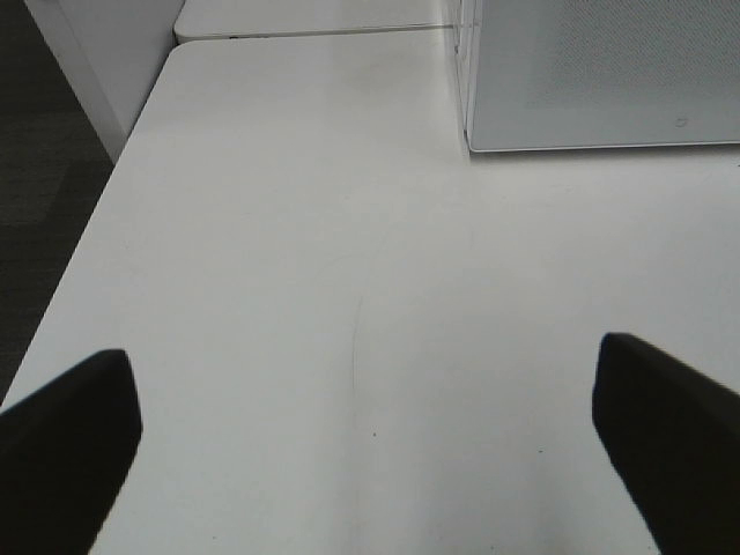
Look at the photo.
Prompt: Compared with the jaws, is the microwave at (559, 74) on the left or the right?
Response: right

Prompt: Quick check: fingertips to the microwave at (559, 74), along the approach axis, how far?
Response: 38 centimeters

